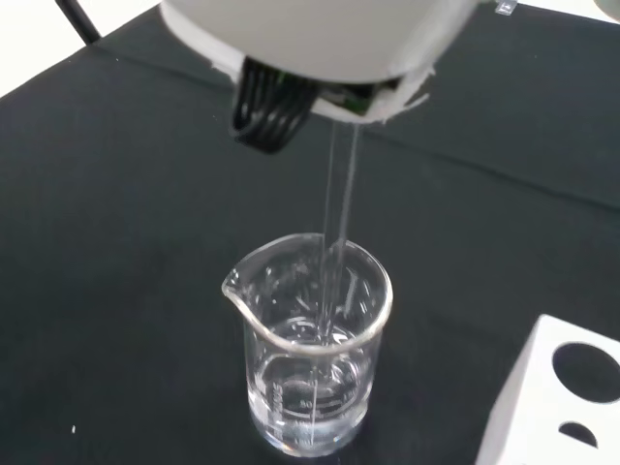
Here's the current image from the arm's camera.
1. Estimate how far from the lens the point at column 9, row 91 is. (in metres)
~0.532 metres
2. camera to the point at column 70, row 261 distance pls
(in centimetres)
~39.0 centimetres
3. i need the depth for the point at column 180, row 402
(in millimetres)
~320 millimetres
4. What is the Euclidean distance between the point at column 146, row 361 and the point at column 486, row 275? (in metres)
~0.222 metres
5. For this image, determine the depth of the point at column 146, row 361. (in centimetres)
~33.7 centimetres
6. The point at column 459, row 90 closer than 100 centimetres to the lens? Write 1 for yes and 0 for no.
1
